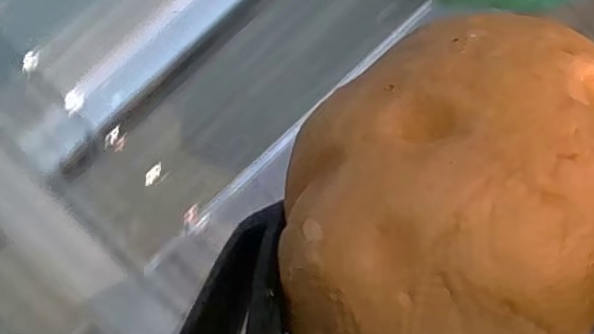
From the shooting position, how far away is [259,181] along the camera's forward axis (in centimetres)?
33.9

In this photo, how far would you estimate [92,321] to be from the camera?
28.7 cm

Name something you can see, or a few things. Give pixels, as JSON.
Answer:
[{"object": "tan-yellow potato", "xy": [463, 212]}]

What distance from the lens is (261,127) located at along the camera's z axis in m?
0.35

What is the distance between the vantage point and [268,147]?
1.139 ft

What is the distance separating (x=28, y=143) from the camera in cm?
31.4
